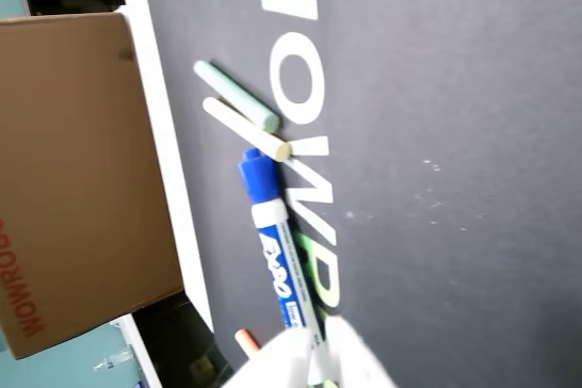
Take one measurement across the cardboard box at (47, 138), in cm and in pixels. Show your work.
Real size ≈ 41.2 cm
Opposite edges: (23, 18), (87, 330)
Apparent size = √((87 − 23)² + (330 − 18)²) = 318 px
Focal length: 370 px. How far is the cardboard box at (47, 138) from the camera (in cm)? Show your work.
Distance = focal length × real size ÷ apparent size = 370 × 41.2 ÷ 318 = 47.9 cm
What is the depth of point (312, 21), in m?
0.142
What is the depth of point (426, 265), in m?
0.125
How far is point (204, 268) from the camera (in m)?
0.363
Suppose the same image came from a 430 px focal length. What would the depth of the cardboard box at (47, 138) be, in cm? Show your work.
Distance = focal length × real size ÷ apparent size = 430 × 41.2 ÷ 318 = 55.7 cm
